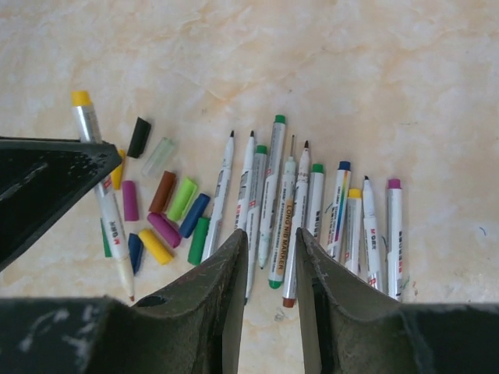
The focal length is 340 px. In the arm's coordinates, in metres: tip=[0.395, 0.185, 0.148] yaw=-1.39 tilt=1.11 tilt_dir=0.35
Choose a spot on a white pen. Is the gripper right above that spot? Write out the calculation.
White pen: at (304, 161)
Where the gripper would land: (328, 247)
Offset right in the picture: about -0.015 m
Offset up in the picture: about 0.069 m
Picture right, in the arm's axes = (cos(yaw), sin(yaw)) = (cos(-1.39), sin(-1.39)) = (0.180, -0.984)
Picture up, in the arm's axes = (-sin(yaw), cos(yaw)) = (0.984, 0.180)
Move = offset right * picture right + offset up * picture up = -0.015 * (0.180, -0.984) + 0.069 * (0.984, 0.180) = (0.065, 0.027) m
New position = tip + move = (0.395, 0.185) + (0.065, 0.027) = (0.460, 0.212) m
Distance to move = sqrt(0.065^2 + 0.027^2) = 0.070 m
Lined up (within 0.02 m)? 0.070 >= 0.02, so no
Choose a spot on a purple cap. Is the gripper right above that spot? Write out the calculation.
Purple cap: at (394, 182)
Where the gripper would land: (328, 247)
Offset right in the picture: about 0.053 m
Offset up in the picture: about 0.046 m
Picture right, in the arm's axes = (cos(yaw), sin(yaw)) = (cos(-1.39), sin(-1.39)) = (0.180, -0.984)
Picture up, in the arm's axes = (-sin(yaw), cos(yaw)) = (0.984, 0.180)
Move = offset right * picture right + offset up * picture up = 0.053 * (0.180, -0.984) + 0.046 * (0.984, 0.180) = (0.055, -0.044) m
New position = tip + move = (0.395, 0.185) + (0.055, -0.044) = (0.450, 0.141) m
Distance to move = sqrt(0.055^2 + (-0.044)^2) = 0.070 m
Lined up (within 0.02 m)? 0.070 >= 0.02, so no
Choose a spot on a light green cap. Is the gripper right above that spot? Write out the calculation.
Light green cap: at (187, 188)
Where the gripper would land: (328, 247)
Offset right in the picture: about -0.125 m
Offset up in the picture: about 0.053 m
Picture right, in the arm's axes = (cos(yaw), sin(yaw)) = (cos(-1.39), sin(-1.39)) = (0.180, -0.984)
Picture up, in the arm's axes = (-sin(yaw), cos(yaw)) = (0.984, 0.180)
Move = offset right * picture right + offset up * picture up = -0.125 * (0.180, -0.984) + 0.053 * (0.984, 0.180) = (0.030, 0.133) m
New position = tip + move = (0.395, 0.185) + (0.030, 0.133) = (0.425, 0.318) m
Distance to move = sqrt(0.030^2 + 0.133^2) = 0.136 m
Lined up (within 0.02 m)? 0.136 >= 0.02, so no
